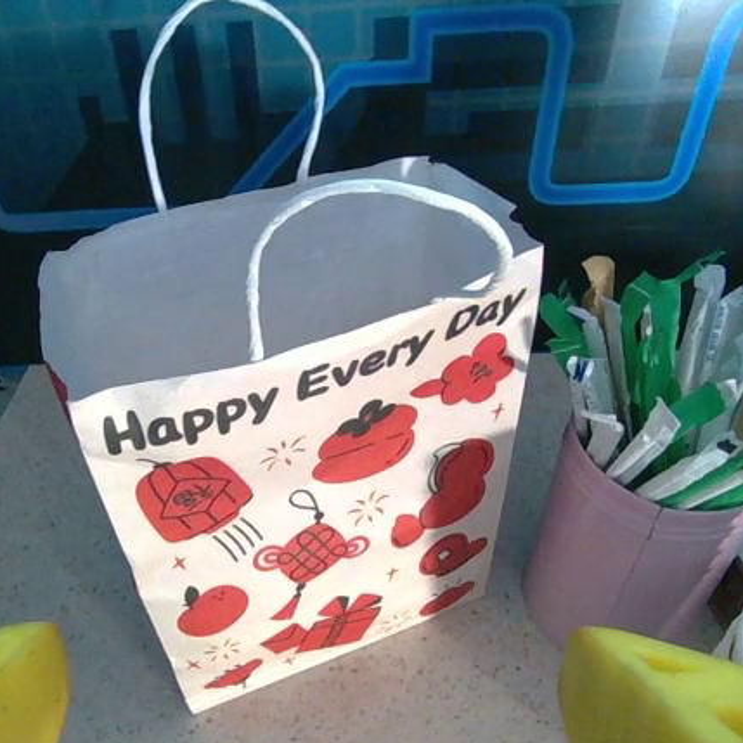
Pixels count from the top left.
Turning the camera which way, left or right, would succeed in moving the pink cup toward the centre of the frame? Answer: Right.
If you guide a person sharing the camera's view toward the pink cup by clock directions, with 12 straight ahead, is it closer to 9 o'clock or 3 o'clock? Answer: 3 o'clock.
